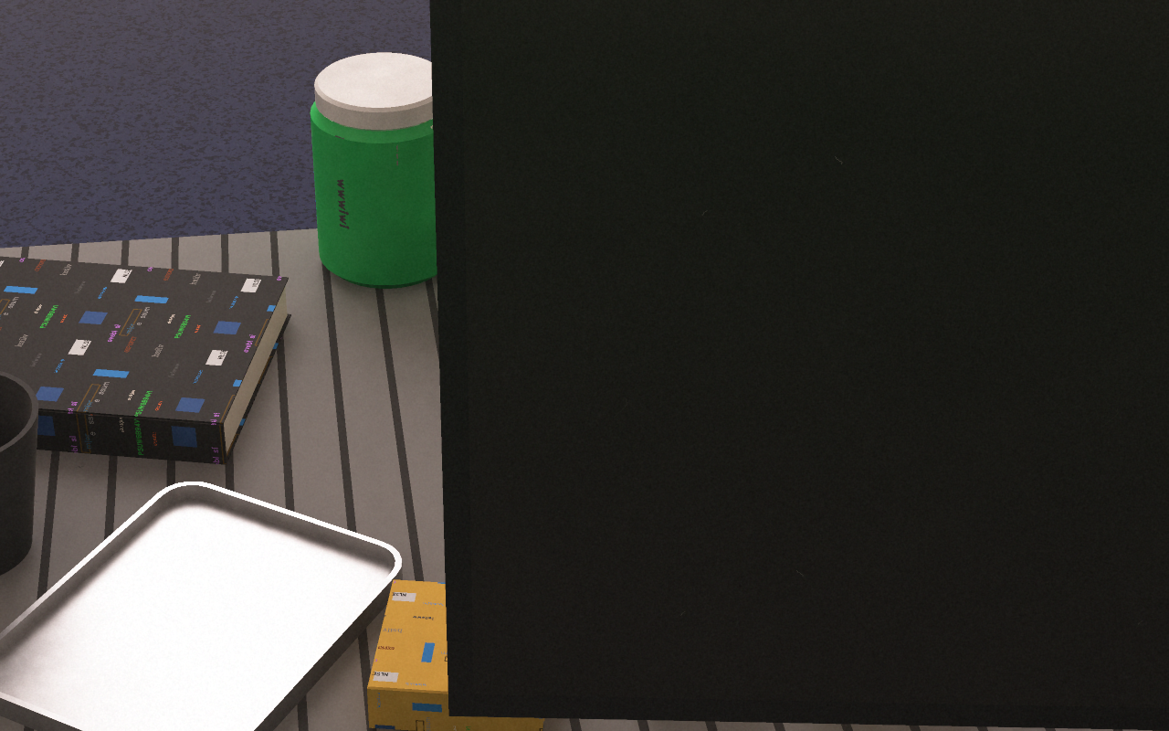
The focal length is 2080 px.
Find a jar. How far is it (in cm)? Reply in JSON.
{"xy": [375, 169], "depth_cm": 120.8}
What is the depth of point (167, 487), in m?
1.070
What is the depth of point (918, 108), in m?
0.608
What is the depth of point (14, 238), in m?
2.581
